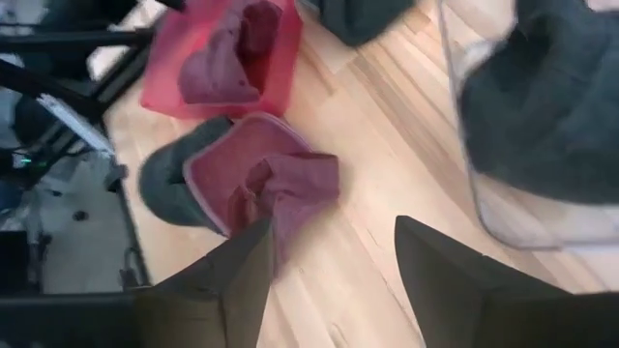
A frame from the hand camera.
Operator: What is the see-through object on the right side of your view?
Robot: A clear bin
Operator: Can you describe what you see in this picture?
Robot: My gripper's two dark fingers are over a light wooden table with maroon and dark grey cloths, a pink container and a clear bin holding dark fabric.
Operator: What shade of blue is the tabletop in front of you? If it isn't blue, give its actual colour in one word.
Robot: Tan
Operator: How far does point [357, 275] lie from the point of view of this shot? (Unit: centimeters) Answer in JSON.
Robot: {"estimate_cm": 37.0}
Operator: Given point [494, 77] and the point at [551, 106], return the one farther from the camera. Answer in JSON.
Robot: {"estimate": "point [494, 77]"}
